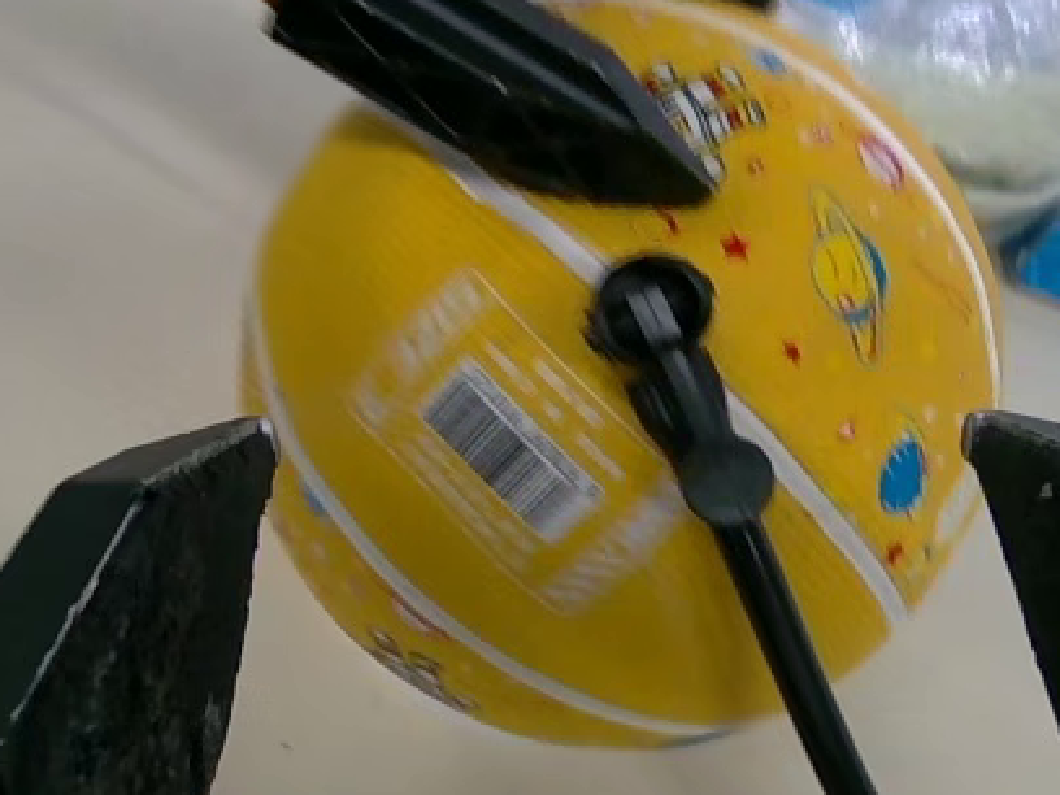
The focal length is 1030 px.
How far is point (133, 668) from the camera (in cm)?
7.0
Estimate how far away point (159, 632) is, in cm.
7.4
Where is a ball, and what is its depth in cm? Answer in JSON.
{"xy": [479, 507], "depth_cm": 17.3}
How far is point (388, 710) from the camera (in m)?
0.26
